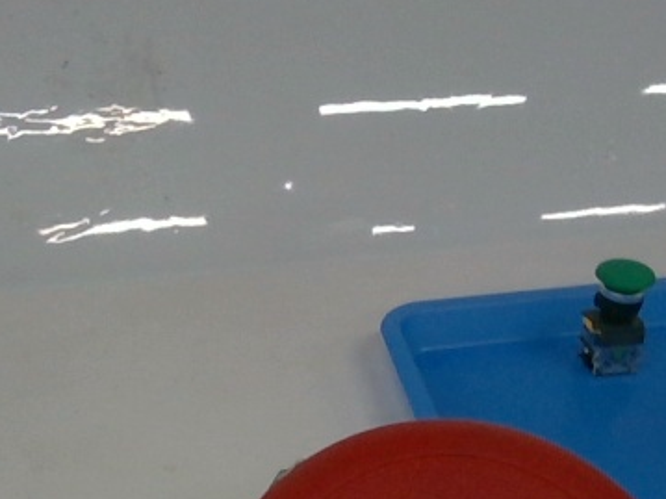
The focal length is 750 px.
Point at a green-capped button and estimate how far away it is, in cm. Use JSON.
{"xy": [627, 277], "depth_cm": 49.4}
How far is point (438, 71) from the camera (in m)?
0.686
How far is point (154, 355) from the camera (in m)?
0.563
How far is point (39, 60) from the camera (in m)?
0.633
